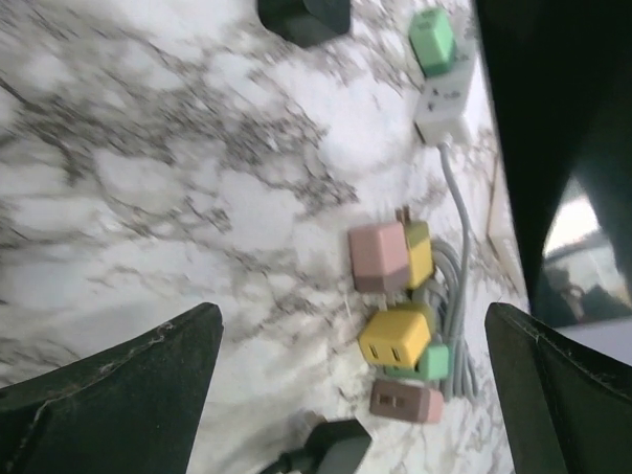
Input: Which half of the photo should I crop off to keep the green plug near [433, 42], right or left?
Output: Left.
Input: Moving the green plug the least distance sideways to touch a side border, which border, right or left, would it touch?
Output: Right.
Input: Does the white power strip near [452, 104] fall inside the right half of the frame?
Output: Yes.
Input: Which direction, right or left, would you tug the white power strip to get it farther from the middle of the image?
Output: Right.
Input: With y pointing up, when moving the mouse from the yellow charger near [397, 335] to the green plug, is the vertical offset positive or negative?
Output: Positive.
Input: If the picture were mirrored top-to-bottom, would the white power strip then sit nearer the top edge than the yellow charger?
Output: No.
